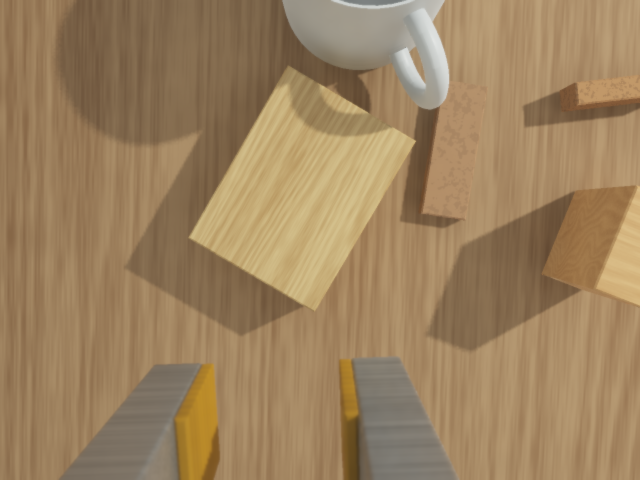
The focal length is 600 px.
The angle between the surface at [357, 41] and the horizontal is 90°.
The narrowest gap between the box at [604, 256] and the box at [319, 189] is 96 millimeters.
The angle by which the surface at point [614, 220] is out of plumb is 0°.
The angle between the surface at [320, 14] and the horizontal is 90°.
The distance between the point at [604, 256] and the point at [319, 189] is 136 millimeters.
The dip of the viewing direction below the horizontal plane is 87°.
